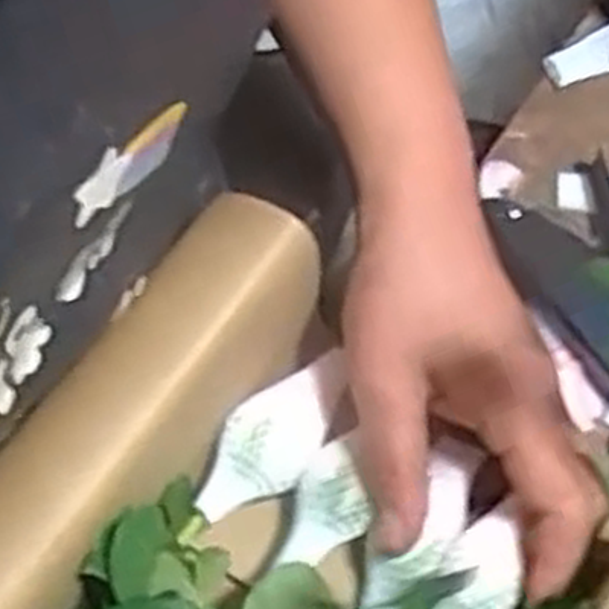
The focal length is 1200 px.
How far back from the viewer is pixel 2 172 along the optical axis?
28.9cm

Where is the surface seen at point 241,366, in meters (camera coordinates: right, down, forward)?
(-0.023, 0.023, 0.447)

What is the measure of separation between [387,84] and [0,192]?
0.19m

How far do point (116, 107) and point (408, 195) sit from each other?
0.15m

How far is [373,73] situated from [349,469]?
0.485 ft

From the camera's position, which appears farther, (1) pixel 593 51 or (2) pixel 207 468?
(1) pixel 593 51

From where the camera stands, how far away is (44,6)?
272 millimetres

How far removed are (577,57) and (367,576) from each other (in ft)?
1.10

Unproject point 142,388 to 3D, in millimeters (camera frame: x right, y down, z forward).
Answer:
(-56, 29, 417)

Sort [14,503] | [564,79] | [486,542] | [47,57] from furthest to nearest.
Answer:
[564,79] → [486,542] → [14,503] → [47,57]

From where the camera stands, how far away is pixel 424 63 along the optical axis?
45.5 cm

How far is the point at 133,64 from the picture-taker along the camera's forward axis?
0.32 m

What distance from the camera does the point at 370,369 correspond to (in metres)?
0.43

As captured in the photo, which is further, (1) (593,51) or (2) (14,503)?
(1) (593,51)

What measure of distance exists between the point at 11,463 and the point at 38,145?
0.489ft

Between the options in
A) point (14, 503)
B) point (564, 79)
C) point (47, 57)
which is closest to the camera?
point (47, 57)

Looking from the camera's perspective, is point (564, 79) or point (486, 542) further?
point (564, 79)

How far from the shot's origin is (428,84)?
0.45m

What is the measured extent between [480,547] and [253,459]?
0.300 ft

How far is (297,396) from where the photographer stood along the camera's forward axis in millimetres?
463

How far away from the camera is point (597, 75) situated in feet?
2.14

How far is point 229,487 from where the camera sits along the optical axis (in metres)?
0.45

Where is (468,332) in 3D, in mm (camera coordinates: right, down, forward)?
(58, 10, 422)
